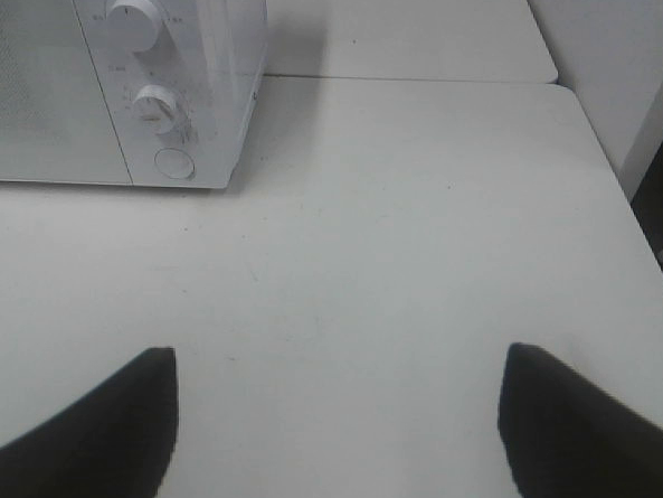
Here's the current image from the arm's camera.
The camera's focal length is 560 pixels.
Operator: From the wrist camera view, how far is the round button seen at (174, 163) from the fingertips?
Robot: 44.3 centimetres
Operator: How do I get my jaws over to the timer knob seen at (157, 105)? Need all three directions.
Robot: 14.1 centimetres to the left, 1.2 centimetres up, 37.0 centimetres forward
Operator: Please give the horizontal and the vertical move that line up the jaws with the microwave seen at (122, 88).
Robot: 17.3 centimetres to the left, 2.3 centimetres up
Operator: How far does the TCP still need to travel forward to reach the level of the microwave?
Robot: 38.5 centimetres
